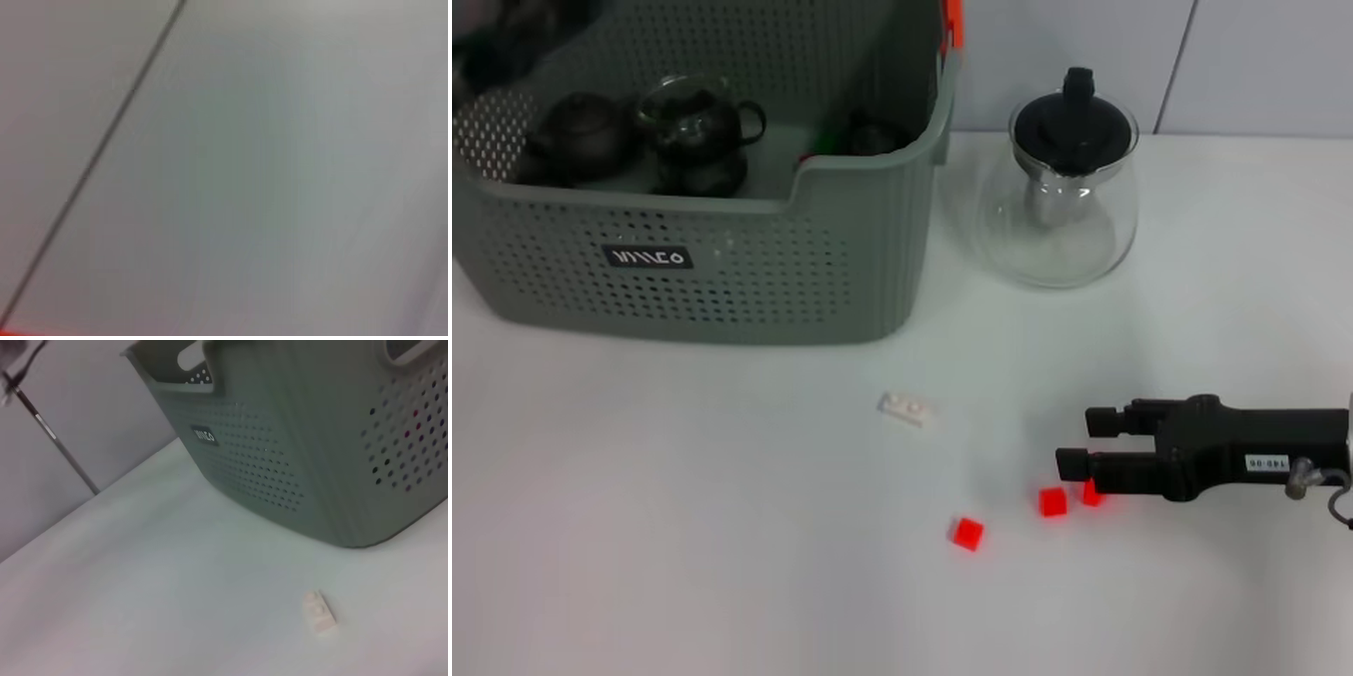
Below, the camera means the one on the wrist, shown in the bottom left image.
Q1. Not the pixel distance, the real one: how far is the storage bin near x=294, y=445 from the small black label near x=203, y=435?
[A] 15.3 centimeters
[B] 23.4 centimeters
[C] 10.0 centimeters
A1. [A]

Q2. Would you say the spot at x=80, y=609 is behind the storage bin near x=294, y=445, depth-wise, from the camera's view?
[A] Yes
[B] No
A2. [A]

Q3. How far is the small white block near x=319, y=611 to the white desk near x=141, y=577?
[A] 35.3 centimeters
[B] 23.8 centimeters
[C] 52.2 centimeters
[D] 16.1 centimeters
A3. [B]

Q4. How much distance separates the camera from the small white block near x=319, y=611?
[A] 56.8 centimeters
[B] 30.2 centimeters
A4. [B]

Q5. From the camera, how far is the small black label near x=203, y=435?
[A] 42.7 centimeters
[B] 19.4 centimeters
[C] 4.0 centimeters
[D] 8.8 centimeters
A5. [A]

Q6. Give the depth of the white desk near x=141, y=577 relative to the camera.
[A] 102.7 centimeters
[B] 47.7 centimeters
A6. [B]

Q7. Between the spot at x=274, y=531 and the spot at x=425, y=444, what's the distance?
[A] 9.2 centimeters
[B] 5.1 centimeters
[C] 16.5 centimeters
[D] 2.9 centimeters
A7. [C]

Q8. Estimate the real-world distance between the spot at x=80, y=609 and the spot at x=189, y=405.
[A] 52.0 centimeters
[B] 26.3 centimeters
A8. [B]

